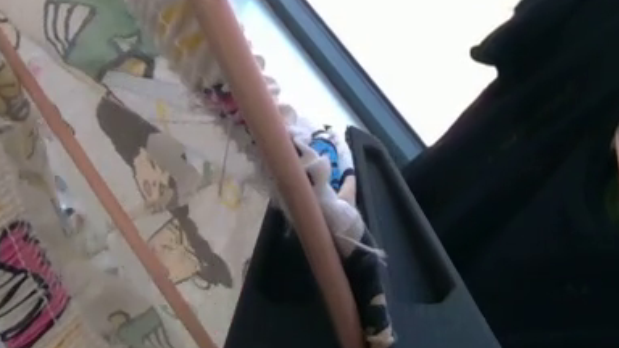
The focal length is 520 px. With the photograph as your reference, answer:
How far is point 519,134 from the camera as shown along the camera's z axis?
0.488 metres

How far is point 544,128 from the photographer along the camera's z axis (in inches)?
18.65

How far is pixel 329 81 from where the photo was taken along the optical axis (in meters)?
1.364

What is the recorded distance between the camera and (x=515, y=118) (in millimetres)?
488

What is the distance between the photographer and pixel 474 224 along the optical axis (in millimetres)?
506

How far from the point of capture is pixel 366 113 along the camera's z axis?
1355mm

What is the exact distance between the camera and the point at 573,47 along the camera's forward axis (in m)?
0.454

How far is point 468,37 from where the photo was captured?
45.46 inches

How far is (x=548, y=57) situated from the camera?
47.3cm
